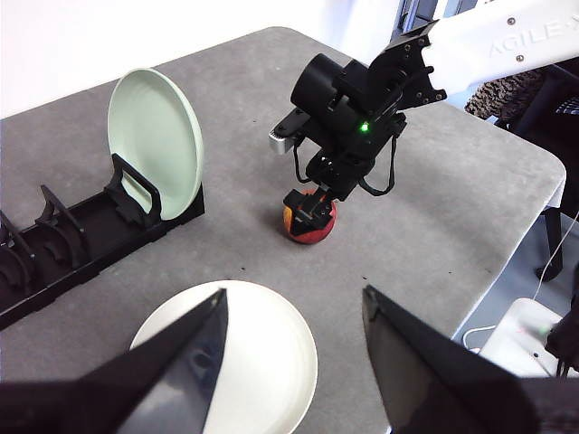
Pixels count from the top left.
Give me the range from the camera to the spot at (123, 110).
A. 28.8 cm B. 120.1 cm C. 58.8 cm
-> C
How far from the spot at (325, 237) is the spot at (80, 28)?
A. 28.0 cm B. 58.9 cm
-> B
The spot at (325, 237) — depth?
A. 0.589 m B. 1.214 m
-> A
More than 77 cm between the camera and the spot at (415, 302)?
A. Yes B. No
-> B
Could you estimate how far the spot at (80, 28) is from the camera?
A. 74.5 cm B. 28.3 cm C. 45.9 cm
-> A
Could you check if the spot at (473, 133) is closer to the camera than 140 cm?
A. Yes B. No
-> A
